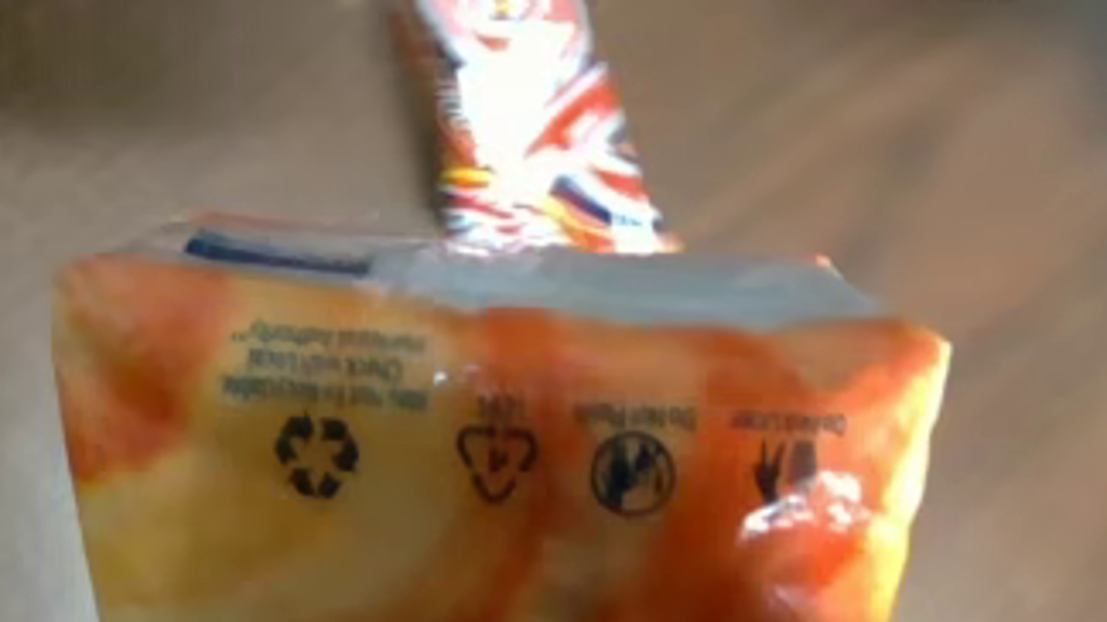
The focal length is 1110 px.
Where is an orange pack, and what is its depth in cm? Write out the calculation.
Location: (500, 493)
Edges: (92, 578), (892, 592)
Span in the image = sqrt((892 - 92)**2 + (592 - 578)**2) = 800 px
Actual span ~ 4.6 cm
Depth = focal length * actual span / span in the image = 1110 * 4.6 / 800 = 6.4 cm
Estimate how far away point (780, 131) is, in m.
0.252
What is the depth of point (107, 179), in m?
0.204
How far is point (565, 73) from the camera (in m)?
0.198
